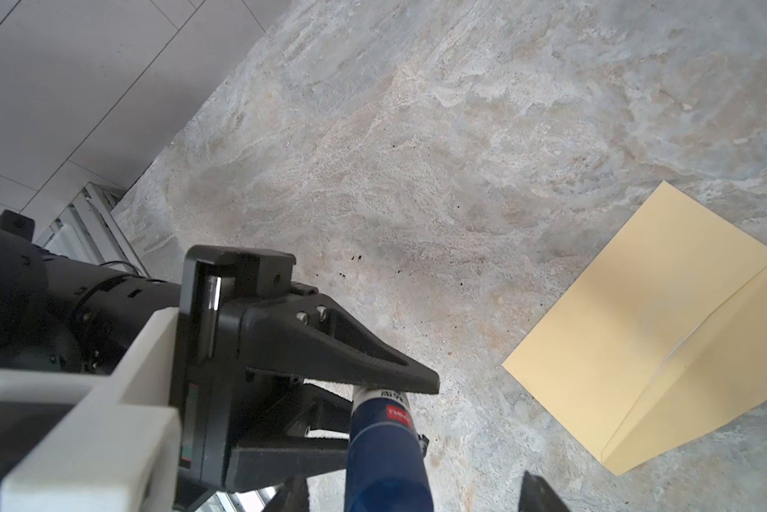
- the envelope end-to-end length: 221 mm
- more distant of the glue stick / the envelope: The envelope
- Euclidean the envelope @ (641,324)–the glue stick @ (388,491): 305 mm
